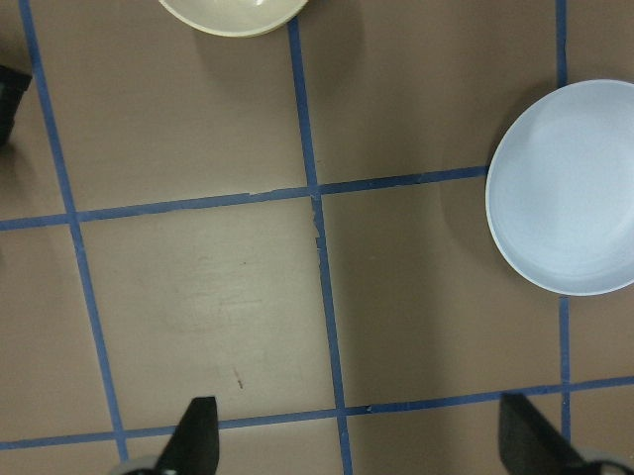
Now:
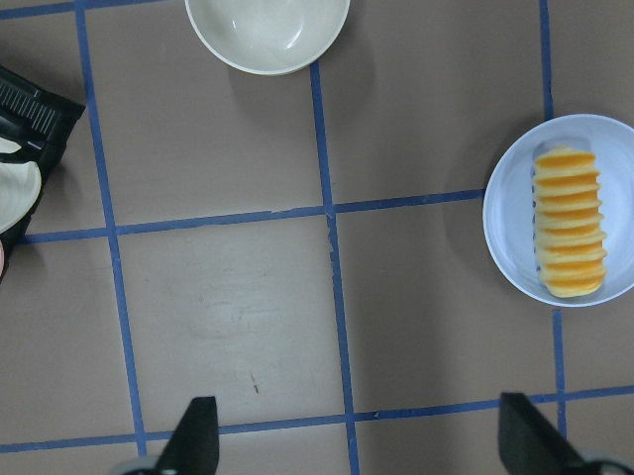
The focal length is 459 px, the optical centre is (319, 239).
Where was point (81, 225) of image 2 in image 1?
[38, 211]
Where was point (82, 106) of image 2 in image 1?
[28, 76]
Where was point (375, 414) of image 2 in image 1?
[368, 408]
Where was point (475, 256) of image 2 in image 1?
[475, 240]
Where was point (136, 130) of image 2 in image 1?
[92, 103]
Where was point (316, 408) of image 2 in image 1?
[304, 402]
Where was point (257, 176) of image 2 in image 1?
[232, 154]
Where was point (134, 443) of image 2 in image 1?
[113, 441]
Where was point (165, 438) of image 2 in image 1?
[148, 436]
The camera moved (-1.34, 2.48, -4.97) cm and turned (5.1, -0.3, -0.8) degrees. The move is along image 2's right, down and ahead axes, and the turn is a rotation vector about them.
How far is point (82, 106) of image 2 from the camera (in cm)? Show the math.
In image 1: (28, 76)
Lens distortion: small
With the camera's turn undone = (28, 76) rotated by (-5.1, 0.3, 0.8) degrees = (41, 117)
Shift in x = 41 - 82 = -41 px
Pixels from centre = 41 - 319 = -278 px
Depth = (focal length * move right - pixels from centre * move ahead) / shift = (459 * (-1.34) - (-278) * (-4.97)) / (-41) = (-615.06 - 1381.66) / (-41) = -1996.72 / (-41) = 48.7 cm
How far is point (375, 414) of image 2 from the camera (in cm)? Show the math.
In image 1: (368, 408)
Lens distortion: small
With the camera's turn undone = (368, 408) rotated by (-5.1, 0.3, 0.8) degrees = (370, 457)
Shift in y = 457 - 414 = 43 px
Pixels from centre = 457 - 239 = 218 px
Depth = (focal length * move down - pixels from centre * move ahead) / shift = (459 * 2.48 - 218 * (-4.97)) / 43 = (1138.32 - (-1083.46)) / 43 = 2221.78 / 43 = 51.7 cm
